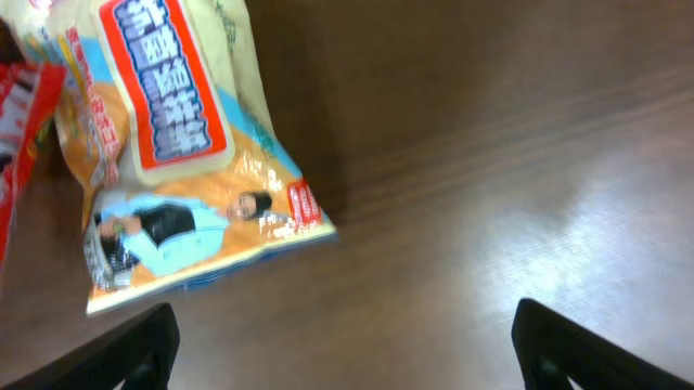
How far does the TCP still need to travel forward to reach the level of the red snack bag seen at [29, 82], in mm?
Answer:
103
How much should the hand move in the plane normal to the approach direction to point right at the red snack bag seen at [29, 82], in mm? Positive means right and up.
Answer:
(-152, 47)
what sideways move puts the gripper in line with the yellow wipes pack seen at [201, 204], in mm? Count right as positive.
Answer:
-71
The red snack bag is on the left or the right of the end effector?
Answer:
left
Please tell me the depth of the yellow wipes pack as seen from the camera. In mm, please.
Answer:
171
